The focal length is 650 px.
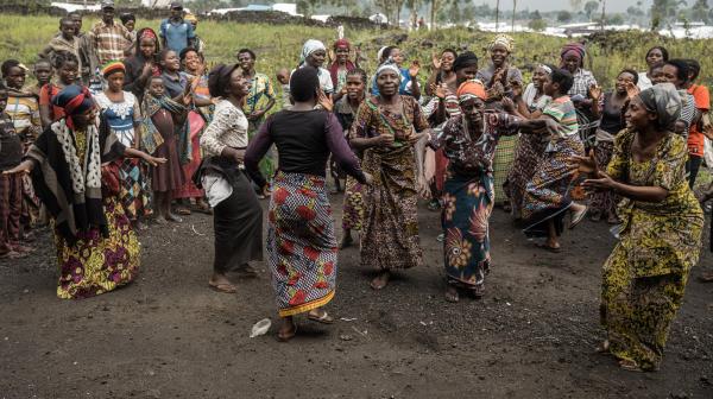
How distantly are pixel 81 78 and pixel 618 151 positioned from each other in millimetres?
7217

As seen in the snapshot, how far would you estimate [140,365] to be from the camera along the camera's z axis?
4145 millimetres

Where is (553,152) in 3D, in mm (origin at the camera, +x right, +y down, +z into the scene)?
(1995, -476, 6609)

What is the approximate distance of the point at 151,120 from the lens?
7.14m

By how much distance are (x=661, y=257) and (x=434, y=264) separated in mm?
2567

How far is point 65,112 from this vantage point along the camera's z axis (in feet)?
16.5

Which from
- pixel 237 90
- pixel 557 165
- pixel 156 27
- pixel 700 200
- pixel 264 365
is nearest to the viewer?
pixel 264 365

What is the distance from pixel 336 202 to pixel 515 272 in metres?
3.05

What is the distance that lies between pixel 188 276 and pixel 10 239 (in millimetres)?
2008

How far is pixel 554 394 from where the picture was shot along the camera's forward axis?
12.8 ft

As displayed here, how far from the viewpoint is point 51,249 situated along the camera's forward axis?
6516 mm

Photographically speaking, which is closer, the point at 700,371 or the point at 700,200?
the point at 700,371

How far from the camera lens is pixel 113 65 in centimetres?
609

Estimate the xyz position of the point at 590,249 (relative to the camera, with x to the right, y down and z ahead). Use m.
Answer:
(2.49, 0.54, 6.95)

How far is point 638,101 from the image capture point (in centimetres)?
397

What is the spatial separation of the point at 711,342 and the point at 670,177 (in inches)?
64.1

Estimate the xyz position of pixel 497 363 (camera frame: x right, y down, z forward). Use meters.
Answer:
(0.93, 1.08, 4.29)

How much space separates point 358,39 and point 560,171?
59.7 ft

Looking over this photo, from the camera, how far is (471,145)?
5.18 metres

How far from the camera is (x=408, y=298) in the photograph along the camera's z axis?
5.39m

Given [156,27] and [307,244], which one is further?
[156,27]

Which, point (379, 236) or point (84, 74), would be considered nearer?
point (379, 236)

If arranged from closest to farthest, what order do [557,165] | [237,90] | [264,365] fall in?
[264,365], [237,90], [557,165]
